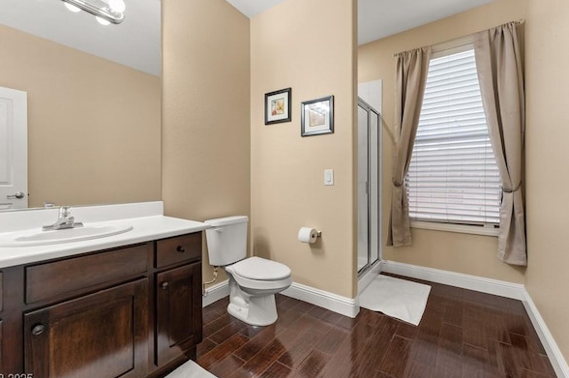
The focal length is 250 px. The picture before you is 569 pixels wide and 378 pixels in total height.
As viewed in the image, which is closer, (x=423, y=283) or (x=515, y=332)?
(x=515, y=332)

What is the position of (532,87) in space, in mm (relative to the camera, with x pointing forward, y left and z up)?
(1964, -1971, 808)

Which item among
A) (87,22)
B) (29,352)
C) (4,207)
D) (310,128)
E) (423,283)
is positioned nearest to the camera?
(29,352)

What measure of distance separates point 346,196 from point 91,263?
5.49ft

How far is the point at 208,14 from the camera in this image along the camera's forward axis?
2.20 m

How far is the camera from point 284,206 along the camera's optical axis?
245 centimetres

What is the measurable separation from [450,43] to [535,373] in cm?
279

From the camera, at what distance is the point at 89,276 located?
43.6 inches

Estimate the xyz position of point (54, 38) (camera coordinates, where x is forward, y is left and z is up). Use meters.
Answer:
(1.42, 1.29, 0.85)

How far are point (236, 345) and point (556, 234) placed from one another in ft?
7.02

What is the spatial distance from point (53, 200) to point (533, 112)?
3.36 meters

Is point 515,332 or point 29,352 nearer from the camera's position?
point 29,352

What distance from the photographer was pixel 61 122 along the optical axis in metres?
1.46

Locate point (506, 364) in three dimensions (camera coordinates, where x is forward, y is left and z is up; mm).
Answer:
(1502, -1320, -1044)

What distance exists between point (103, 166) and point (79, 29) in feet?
2.70

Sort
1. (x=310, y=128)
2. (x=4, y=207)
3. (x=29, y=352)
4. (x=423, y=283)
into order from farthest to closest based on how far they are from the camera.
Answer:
(x=423, y=283) > (x=310, y=128) > (x=4, y=207) > (x=29, y=352)

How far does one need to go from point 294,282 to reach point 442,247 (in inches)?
64.1

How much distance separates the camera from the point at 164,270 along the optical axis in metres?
1.36

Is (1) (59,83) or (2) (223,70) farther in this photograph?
(2) (223,70)

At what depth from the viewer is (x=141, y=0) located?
1784mm

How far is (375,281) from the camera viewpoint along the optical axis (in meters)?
2.69

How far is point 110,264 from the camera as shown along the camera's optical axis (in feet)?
3.82

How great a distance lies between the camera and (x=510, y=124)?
2.19 metres
